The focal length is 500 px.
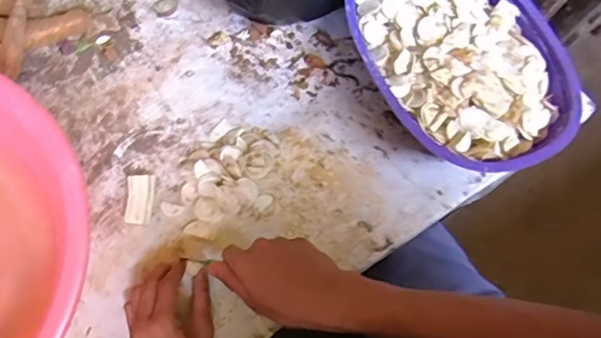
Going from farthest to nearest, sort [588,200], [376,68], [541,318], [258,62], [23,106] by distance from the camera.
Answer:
[588,200] → [258,62] → [376,68] → [23,106] → [541,318]

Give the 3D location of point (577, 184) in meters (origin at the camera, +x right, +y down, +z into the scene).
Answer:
(0.724, 0.040, 1.456)

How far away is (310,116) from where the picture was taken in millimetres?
630

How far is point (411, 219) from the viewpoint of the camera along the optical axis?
601mm

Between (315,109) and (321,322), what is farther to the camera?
(315,109)

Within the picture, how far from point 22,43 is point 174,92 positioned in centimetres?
19.9

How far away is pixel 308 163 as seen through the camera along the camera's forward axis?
0.609 metres

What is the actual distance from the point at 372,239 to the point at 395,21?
258 mm

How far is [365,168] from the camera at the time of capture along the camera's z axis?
0.616m

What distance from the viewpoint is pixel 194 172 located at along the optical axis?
0.568 metres

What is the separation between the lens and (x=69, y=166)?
0.453 metres

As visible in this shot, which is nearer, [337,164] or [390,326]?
[390,326]

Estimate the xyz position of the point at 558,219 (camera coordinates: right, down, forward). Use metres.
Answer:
(0.649, 0.129, 1.394)

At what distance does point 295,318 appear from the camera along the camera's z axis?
1.438 feet

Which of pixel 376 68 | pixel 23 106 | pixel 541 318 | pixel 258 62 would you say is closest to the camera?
pixel 541 318

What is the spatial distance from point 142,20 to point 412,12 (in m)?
0.346

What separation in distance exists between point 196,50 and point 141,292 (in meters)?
0.326

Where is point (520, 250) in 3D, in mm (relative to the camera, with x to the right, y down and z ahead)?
(518, 196, 1293)

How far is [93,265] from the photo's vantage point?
0.525m

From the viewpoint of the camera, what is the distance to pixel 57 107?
1.945ft

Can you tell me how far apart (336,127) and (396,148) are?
7.6cm

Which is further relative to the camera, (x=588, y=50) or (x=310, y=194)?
(x=588, y=50)

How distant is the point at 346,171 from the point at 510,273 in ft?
2.704
